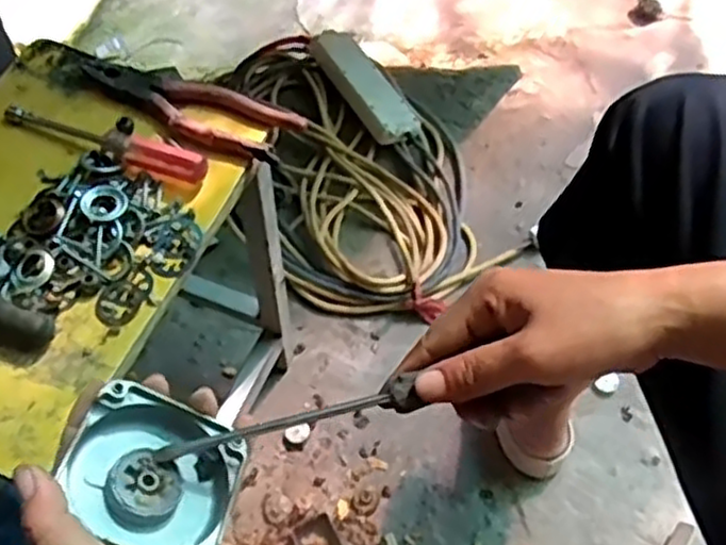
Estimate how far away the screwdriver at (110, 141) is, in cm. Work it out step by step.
Edge pixels: (9, 105), (206, 174)
True size across the line of sight: about 16.3 cm
Size in pixels = sqrt((206 - 9)^2 + (174 - 105)^2) = 209 px
Focal length: about 770 px
Distance = focal length * true size / size in pixels = 770 * 16.3 / 209 = 60.1 cm
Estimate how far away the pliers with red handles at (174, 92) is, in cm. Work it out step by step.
Edge pixels: (81, 65), (306, 126)
True size across the line of sight: about 18.8 cm
Size in pixels = sqrt((306 - 81)^2 + (126 - 65)^2) = 233 px
Distance = focal length * true size / size in pixels = 770 * 18.8 / 233 = 62.1 cm
